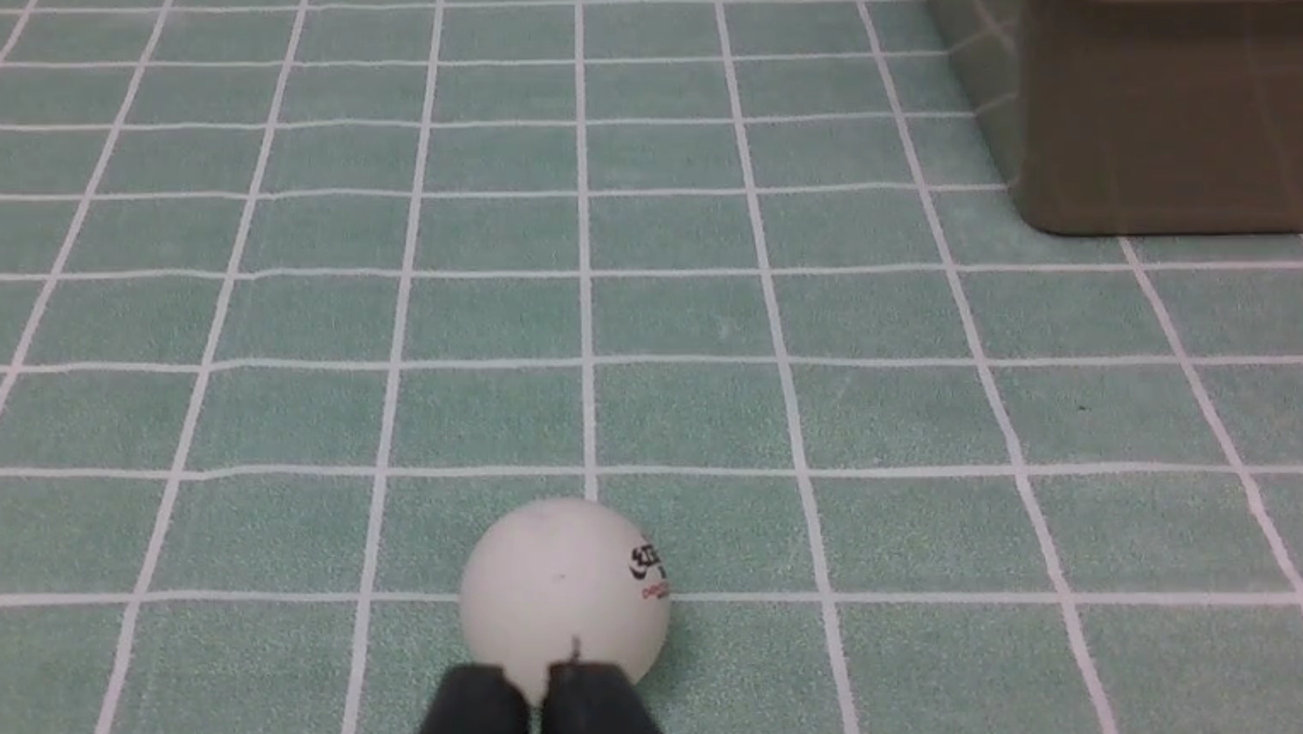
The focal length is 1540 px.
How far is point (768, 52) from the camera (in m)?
0.479
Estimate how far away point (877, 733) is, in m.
0.278
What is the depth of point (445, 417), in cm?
34.9
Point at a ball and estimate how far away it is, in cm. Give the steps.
Position in the image: (565, 572)
Opposite edges: (461, 621), (665, 571)
Size in pixels = √((665 - 461)² + (621 - 571)²) = 210 px
Physical size ≈ 3.8 cm
Depth = focal length · physical size / size in pixels = 1540 · 3.8 / 210 = 27.9 cm
